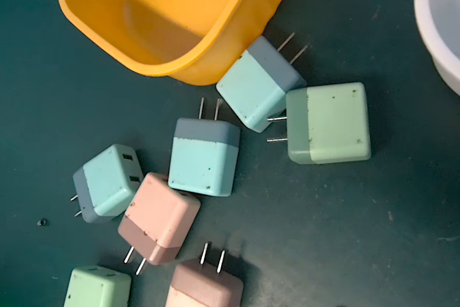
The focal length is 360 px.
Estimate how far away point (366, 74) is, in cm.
23.2
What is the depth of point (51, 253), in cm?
31.0
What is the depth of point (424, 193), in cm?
20.6
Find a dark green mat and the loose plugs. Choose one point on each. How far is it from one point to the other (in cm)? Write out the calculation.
Dark green mat: at (441, 244), depth ≈ 19.7 cm
Loose plugs: at (204, 158), depth ≈ 23.8 cm
Offset in the image plane ≈ 13.8 cm
Depth offset = 23.8 - 19.7 = 4.1 cm
Straight-line distance = √(offset in the image plane² + depth offset²) = √(13.8² + 4.1²) = 14.4 cm
